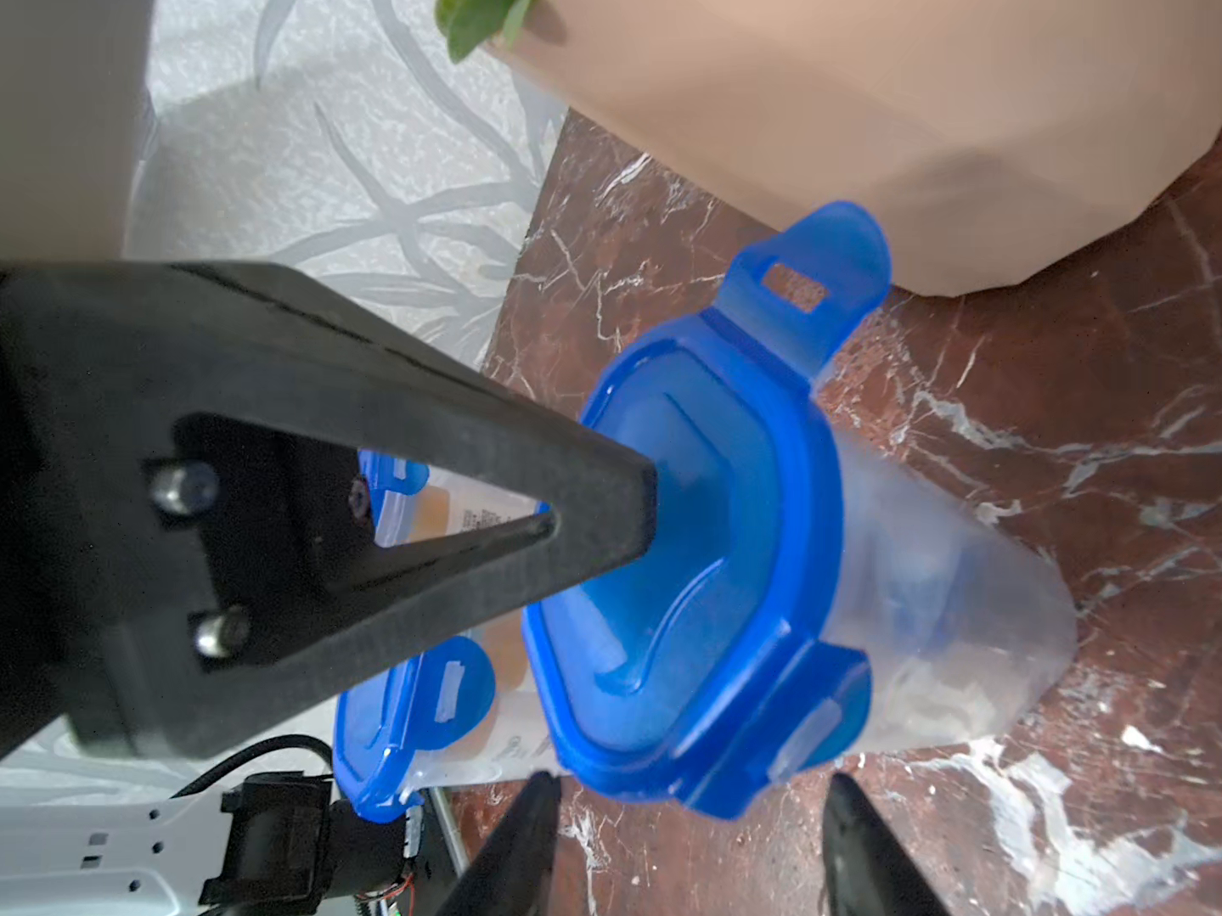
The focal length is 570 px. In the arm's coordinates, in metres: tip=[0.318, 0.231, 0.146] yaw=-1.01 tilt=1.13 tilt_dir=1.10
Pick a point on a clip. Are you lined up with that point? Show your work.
Clip: pixel (824, 722)
Going straight down, the gripper lands at: (687, 795)
Offset right in the image: about 0.023 m
Offset up in the image: about 0.010 m
Image right, in the arm's axes = (cos(yaw), sin(yaw)) = (cos(-1.01), sin(-1.01)) = (0.532, -0.847)
Image up, in the arm's axes = (-sin(yaw), cos(yaw)) = (0.847, 0.532)
Move = offset right * image right + offset up * image up = 0.023 * (0.532, -0.847) + 0.010 * (0.847, 0.532) = (0.021, -0.014) m
Goal = tip + move = (0.318, 0.231) + (0.021, -0.014) = (0.339, 0.217) m
Length of the move = sqrt(0.021^2 + (-0.014)^2) = 0.025 m
Lined up (within 0.02 m)? 0.025 >= 0.02, so no
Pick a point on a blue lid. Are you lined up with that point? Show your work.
Blue lid: pixel (683, 531)
Going straight down, the gripper lands at: (687, 795)
Offset right in the image: about 0.007 m
Offset up in the image: about 0.039 m
Image right, in the arm's axes = (cos(yaw), sin(yaw)) = (cos(-1.01), sin(-1.01)) = (0.532, -0.847)
Image up, in the arm's axes = (-sin(yaw), cos(yaw)) = (0.847, 0.532)
Move = offset right * image right + offset up * image up = 0.007 * (0.532, -0.847) + 0.039 * (0.847, 0.532) = (0.037, 0.015) m
Goal = tip + move = (0.318, 0.231) + (0.037, 0.015) = (0.355, 0.246) m
Length of the move = sqrt(0.037^2 + 0.015^2) = 0.040 m
Lined up (within 0.02 m)? 0.040 >= 0.02, so no
